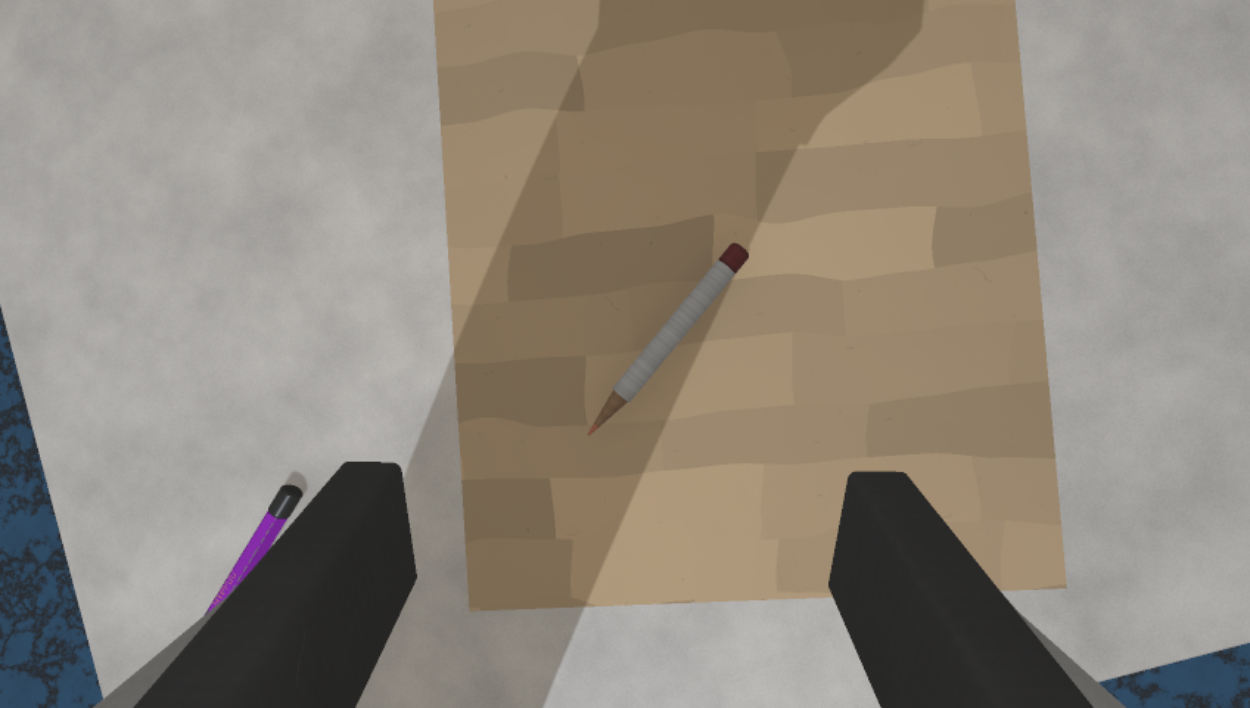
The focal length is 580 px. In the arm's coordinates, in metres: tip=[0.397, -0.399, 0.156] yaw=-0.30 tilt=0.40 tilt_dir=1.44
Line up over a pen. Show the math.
Pen: pixel (672, 331)
Spot straight below the gripper: (652, 422)
Gap right in the picture ~ 0.009 m
Gap up in the picture ~ 0.045 m
Picture right, in the arm's axes = (cos(yaw), sin(yaw)) = (cos(-0.30), sin(-0.30)) = (0.955, -0.296)
Picture up, in the arm's axes = (-sin(yaw), cos(yaw)) = (0.296, 0.955)
Move = gap right * picture right + gap up * picture up = 0.009 * (0.955, -0.296) + 0.045 * (0.296, 0.955) = (0.022, 0.040) m
Target = tip + move = (0.397, -0.399) + (0.022, 0.040) = (0.419, -0.359) m
Distance to move = sqrt(0.022**2 + 0.040**2) = 0.046 m
Lined up before moving (within 0.02 m)? 0.046 >= 0.02, so no
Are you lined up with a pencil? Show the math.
Pencil: pixel (261, 539)
Spot straight below the gripper: (652, 422)
Gap right in the picture ~ -0.193 m
Gap up in the picture ~ -0.061 m
Picture right, in the arm's axes = (cos(yaw), sin(yaw)) = (cos(-0.30), sin(-0.30)) = (0.955, -0.296)
Picture up, in the arm's axes = (-sin(yaw), cos(yaw)) = (0.296, 0.955)
Move = gap right * picture right + gap up * picture up = -0.193 * (0.955, -0.296) + (-0.061) * (0.296, 0.955) = (-0.202, -0.001) m
Target = tip + move = (0.397, -0.399) + (-0.202, -0.001) = (0.195, -0.400) m
Distance to move = sqrt((-0.202)**2 + (-0.001)**2) = 0.202 m
Lined up (within 0.02 m)? 0.202 >= 0.02, so no
